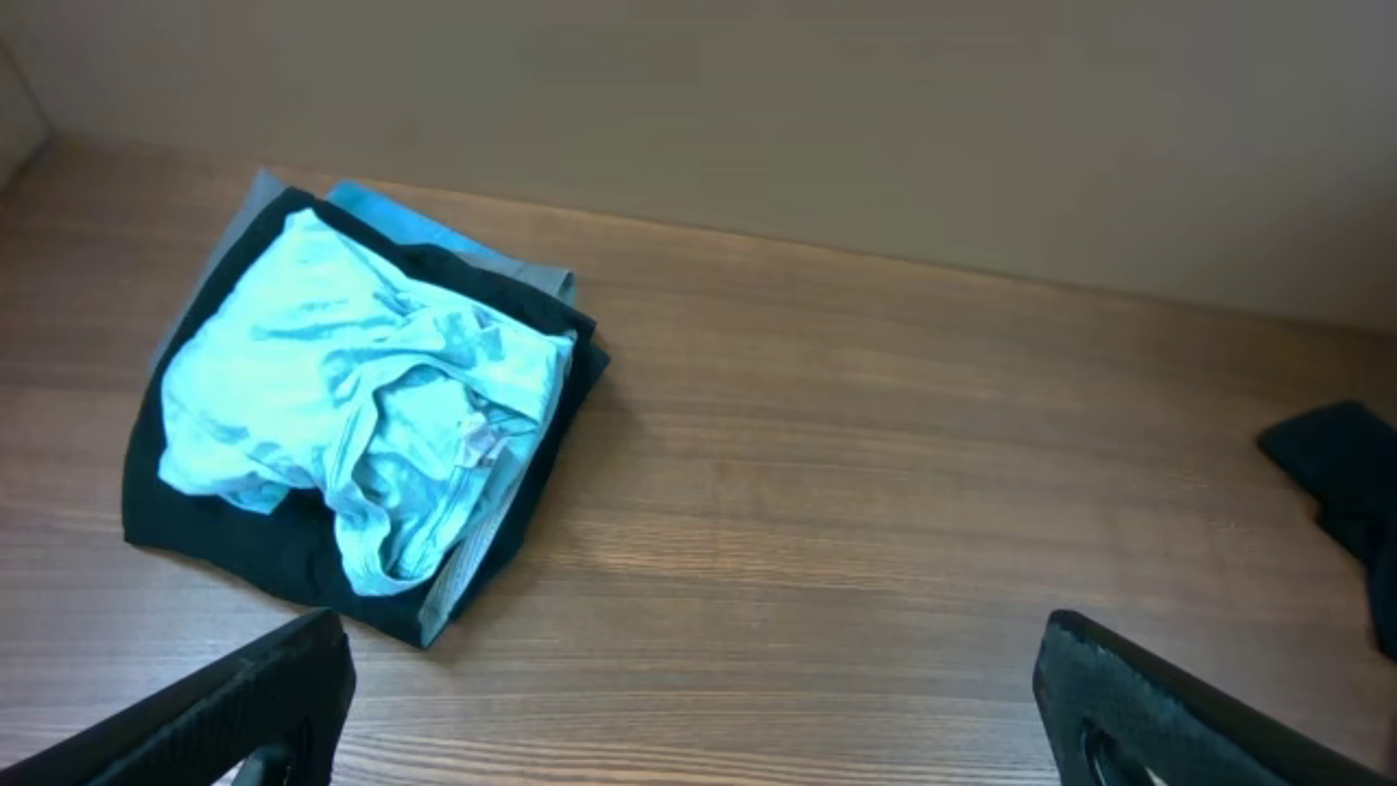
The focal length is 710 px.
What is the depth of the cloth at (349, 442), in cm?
45.5
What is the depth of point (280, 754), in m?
0.08
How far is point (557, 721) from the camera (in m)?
0.47
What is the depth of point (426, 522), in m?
0.42
